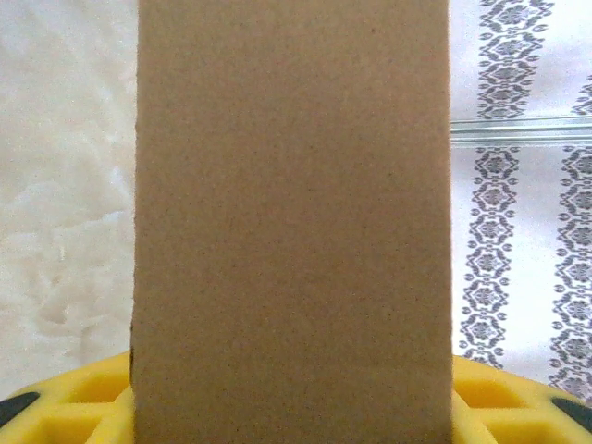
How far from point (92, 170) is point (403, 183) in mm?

185 millimeters

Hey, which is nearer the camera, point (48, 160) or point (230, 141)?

Point (230, 141)

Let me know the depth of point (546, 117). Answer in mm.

607 millimeters

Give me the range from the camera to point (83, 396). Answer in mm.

65 millimeters

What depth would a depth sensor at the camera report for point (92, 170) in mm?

192 millimeters

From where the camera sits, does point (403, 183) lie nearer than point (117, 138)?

Yes

